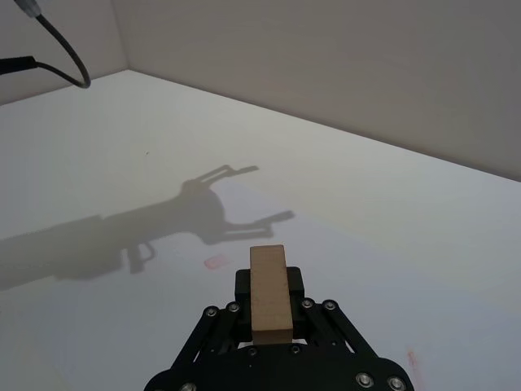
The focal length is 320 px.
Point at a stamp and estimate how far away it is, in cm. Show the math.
Pixel: (269, 284)
Endpoints: (250, 295), (289, 293)
Apparent span = sqrt((289 - 250)^2 + (295 - 293)^2) = 39 px
True span ≈ 1.8 cm
Depth = focal length * true span / apparent span = 320 * 1.8 / 39 = 14.8 cm
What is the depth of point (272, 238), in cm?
27.8
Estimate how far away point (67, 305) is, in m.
0.228
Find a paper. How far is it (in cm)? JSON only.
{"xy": [342, 237], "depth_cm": 27.8}
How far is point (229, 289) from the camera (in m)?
0.236
